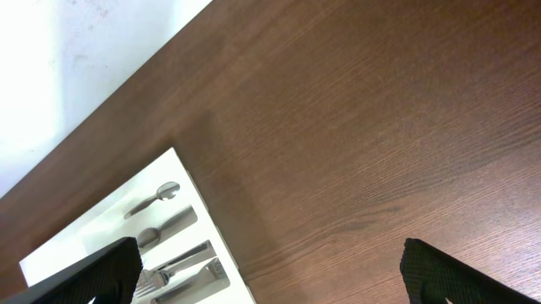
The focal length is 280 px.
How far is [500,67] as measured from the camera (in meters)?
0.319

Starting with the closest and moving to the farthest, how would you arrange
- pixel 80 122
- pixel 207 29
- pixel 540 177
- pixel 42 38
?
pixel 540 177
pixel 42 38
pixel 207 29
pixel 80 122

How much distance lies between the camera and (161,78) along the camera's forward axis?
1.579 ft

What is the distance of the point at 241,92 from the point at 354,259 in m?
0.294

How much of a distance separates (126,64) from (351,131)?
395 mm

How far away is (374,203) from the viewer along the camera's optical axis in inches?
14.28

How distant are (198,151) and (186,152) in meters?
0.023

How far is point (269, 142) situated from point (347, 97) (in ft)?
0.420

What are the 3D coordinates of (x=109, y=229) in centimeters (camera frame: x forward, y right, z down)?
(51.0, -29.7, 14.7)

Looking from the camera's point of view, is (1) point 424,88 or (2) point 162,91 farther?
(2) point 162,91

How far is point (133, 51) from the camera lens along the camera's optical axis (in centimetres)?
45.9

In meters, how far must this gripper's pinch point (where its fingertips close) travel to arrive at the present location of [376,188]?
0.304

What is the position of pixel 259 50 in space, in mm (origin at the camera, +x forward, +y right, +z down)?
(420, -13, -155)

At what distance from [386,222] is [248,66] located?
30.1 centimetres

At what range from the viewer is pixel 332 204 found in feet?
1.251

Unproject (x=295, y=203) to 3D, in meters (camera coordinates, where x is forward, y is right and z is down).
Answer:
(0.399, 0.040, 0.076)

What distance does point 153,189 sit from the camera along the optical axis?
46.8 cm

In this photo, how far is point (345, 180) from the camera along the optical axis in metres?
0.376

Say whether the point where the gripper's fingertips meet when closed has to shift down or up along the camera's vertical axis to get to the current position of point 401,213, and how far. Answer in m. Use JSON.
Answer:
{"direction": "down", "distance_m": 0.045}

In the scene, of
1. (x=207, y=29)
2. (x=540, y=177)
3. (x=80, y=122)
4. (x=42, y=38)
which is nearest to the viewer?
(x=540, y=177)

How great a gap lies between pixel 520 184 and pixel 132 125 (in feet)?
1.899

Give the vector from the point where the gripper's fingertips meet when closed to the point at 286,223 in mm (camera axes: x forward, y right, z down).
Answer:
(308, 27, 71)

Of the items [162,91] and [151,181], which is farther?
[162,91]

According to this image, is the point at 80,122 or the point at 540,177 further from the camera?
the point at 80,122

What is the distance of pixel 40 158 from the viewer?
58.2 centimetres

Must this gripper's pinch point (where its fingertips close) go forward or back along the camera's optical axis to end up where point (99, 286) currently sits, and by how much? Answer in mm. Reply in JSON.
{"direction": "back", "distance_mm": 21}

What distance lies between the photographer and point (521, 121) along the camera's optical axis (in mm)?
312
